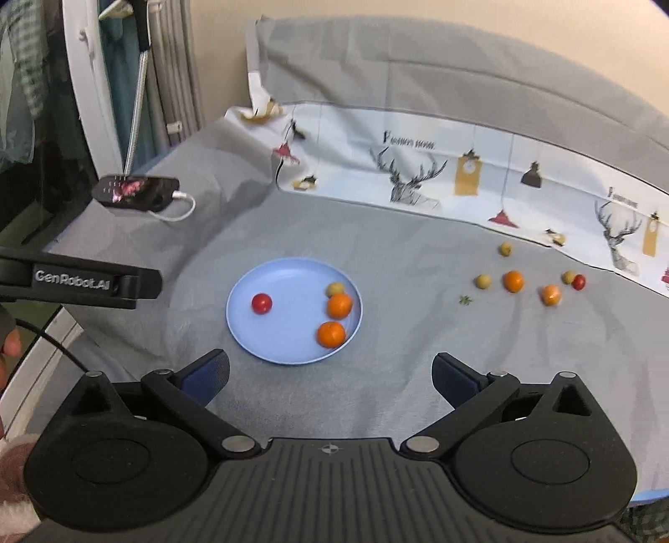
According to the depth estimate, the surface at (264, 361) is 40.6 cm from the camera.
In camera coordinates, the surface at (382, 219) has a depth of 64.2 cm.
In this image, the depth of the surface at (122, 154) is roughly 86.8 cm.
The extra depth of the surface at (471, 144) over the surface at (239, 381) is 25.3 cm.
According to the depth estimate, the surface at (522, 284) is 49.2 cm from the camera.
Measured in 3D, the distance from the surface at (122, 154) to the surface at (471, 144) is 110.7 cm.
